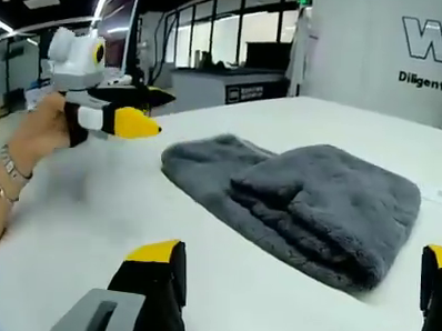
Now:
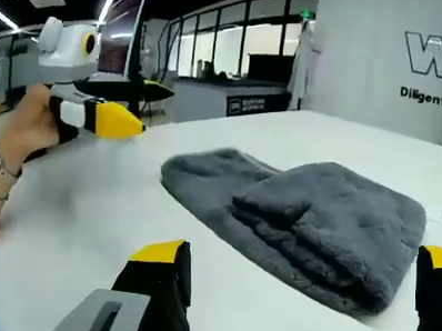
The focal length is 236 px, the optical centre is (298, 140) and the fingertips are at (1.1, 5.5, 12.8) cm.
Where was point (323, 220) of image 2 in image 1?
[316, 199]
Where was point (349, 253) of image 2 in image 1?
[340, 229]
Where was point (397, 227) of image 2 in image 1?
[389, 205]
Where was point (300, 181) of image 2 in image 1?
[293, 163]
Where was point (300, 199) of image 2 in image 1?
[293, 179]
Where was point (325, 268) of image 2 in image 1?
[319, 244]
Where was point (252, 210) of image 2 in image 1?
[249, 191]
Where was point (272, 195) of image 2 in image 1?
[266, 176]
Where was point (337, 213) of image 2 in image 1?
[330, 193]
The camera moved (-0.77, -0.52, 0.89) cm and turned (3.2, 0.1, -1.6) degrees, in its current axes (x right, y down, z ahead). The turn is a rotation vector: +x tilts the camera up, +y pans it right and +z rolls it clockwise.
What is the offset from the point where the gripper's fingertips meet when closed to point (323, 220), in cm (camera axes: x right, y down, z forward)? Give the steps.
In image 1: (316, 199)
Lens distortion: small
Corrected for the turn = (316, 199) rotated by (-3.2, -0.1, 1.6) degrees = (314, 214)
Disparity in x = 314 - 323 = -9 px, too small to triangulate
Depth by eye ≈ 21.1 cm
Right of the camera ≈ 2.3 cm
Down from the camera ≈ 7.5 cm
From the fingertips = (right, down, depth) - fingertips = (2.3, 7.5, 21.1) - (1.1, 5.5, 12.8) = (1.2, 2.0, 8.3) cm
Between the fingers? no
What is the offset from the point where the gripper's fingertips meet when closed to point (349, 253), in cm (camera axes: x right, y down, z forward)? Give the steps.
In image 1: (340, 229)
Lens distortion: too large to triangulate
Depth by eye ≈ 17.1 cm
Right of the camera ≈ 4.1 cm
Down from the camera ≈ 9.1 cm
From the fingertips = (right, down, depth) - fingertips = (4.1, 9.1, 17.1) - (1.1, 5.5, 12.8) = (3.0, 3.6, 4.3) cm
Between the fingers? no
